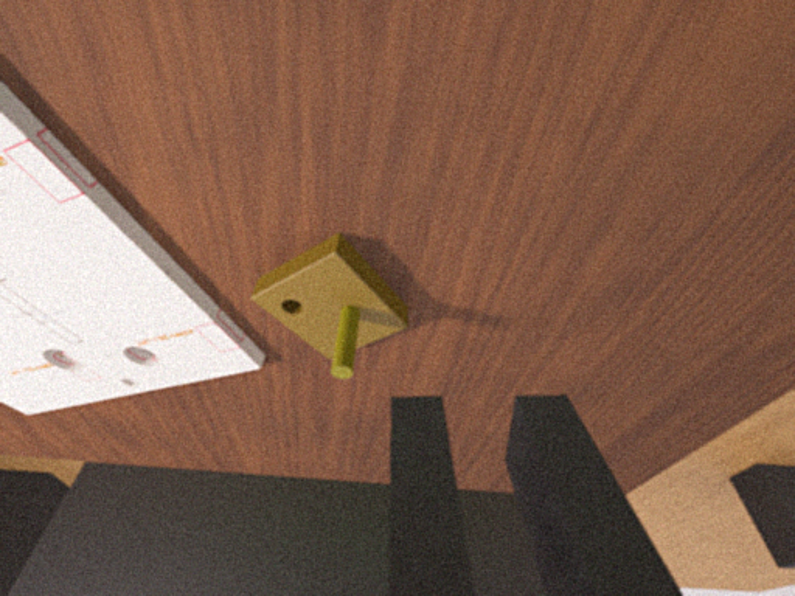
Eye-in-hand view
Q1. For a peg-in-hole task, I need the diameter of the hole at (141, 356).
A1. 0.02 meters.

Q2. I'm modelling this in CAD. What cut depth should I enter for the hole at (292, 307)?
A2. 0.01 meters.

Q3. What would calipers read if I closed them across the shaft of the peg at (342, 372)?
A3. 0.01 meters.

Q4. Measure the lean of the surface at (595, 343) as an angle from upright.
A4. 90°.

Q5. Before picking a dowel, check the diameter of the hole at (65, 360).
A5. 0.03 meters.

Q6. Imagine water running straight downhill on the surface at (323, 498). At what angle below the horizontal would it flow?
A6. 90°.

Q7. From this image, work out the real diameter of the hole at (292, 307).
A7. 0.01 meters.

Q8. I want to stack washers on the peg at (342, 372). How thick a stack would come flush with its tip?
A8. 0.04 meters.

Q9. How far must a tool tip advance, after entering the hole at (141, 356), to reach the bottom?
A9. 0.01 meters.

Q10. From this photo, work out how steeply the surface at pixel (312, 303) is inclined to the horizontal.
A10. 0°.

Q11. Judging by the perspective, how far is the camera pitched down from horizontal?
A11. 45°.

